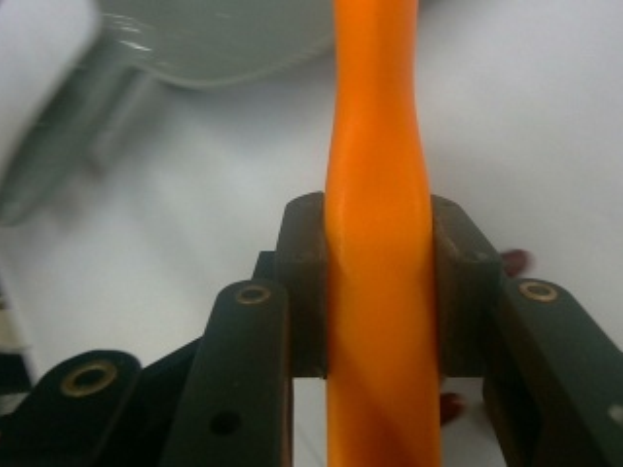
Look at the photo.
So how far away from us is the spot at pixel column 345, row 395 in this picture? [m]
0.076

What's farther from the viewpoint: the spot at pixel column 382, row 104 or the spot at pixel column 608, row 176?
spot at pixel column 608, row 176

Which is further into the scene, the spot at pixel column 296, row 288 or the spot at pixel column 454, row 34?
spot at pixel column 454, row 34

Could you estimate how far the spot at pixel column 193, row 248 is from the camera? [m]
0.194

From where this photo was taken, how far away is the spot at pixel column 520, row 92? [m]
0.133

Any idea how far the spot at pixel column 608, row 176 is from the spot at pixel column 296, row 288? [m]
0.105

